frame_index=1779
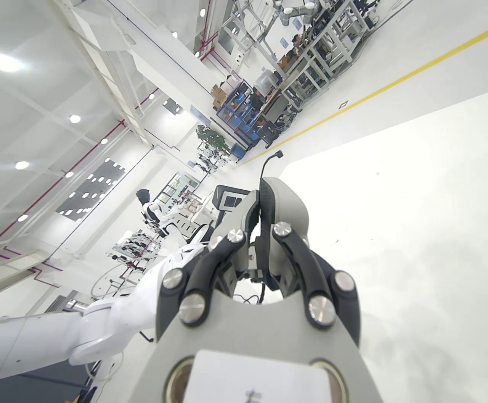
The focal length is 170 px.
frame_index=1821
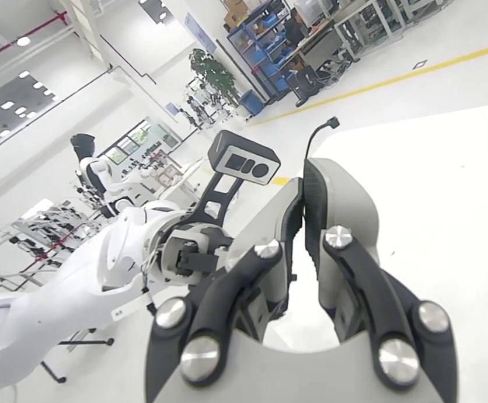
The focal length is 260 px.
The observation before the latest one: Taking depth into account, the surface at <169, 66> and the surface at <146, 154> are 369 centimeters apart.
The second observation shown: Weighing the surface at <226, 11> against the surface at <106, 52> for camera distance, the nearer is the surface at <226, 11>.
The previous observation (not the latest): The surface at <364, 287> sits 31 centimeters from the camera.
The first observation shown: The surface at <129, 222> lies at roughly 605 centimeters from the camera.
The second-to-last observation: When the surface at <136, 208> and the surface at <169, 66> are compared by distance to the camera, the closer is the surface at <169, 66>.
